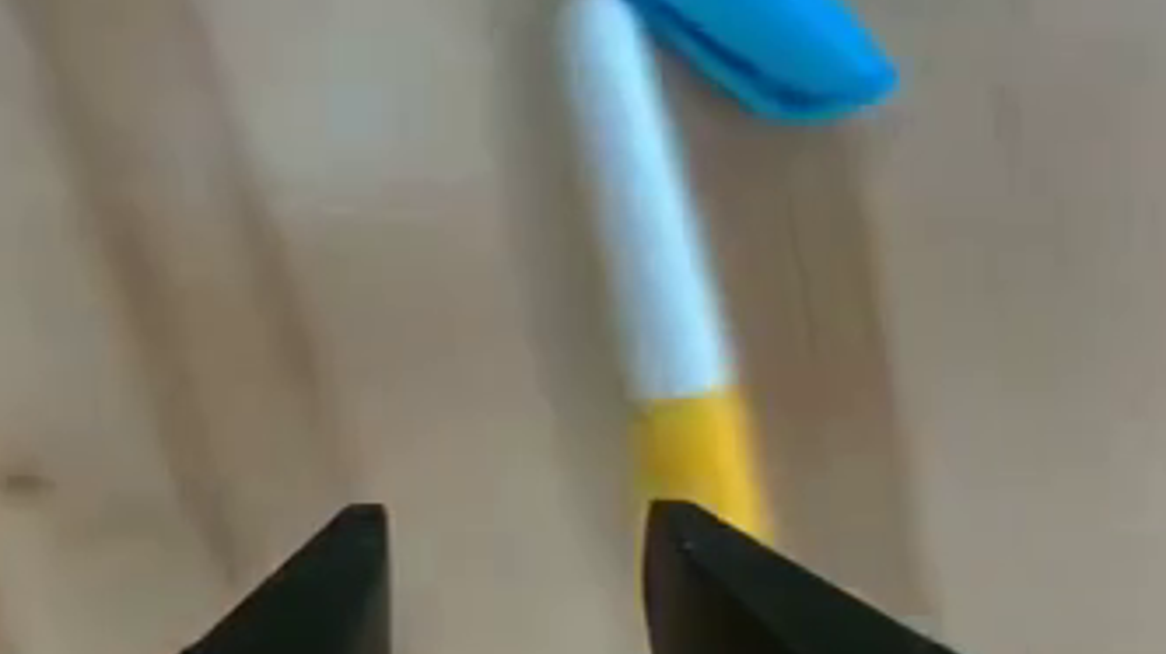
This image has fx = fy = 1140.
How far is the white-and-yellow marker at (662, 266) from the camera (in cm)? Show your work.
Physical span ≈ 1.3 cm
Opposite edges: (606, 276), (709, 258)
Apparent span = √((709 − 606)² + (276 − 258)²) = 105 px
Distance = focal length × physical span ÷ apparent span = 1140 × 1.3 ÷ 105 = 14.1 cm
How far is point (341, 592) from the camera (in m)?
0.085
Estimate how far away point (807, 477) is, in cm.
15.3
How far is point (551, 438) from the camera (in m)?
0.155
